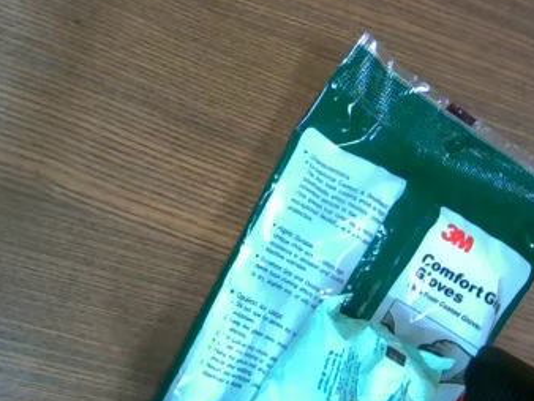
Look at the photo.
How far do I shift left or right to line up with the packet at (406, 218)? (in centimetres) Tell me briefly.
From here, 9.3 centimetres to the right.
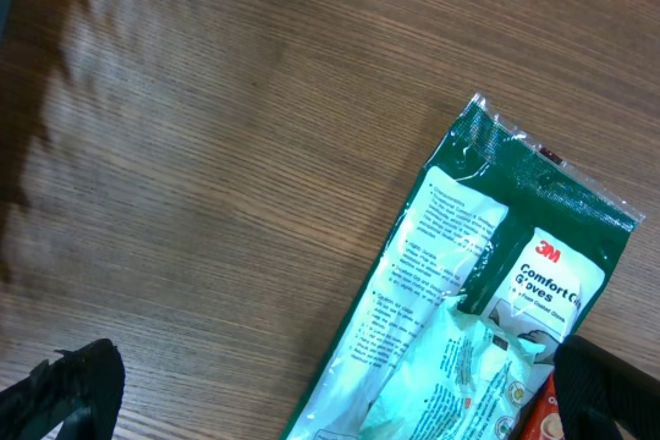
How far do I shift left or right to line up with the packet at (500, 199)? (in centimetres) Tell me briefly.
From here, 8.8 centimetres to the right.
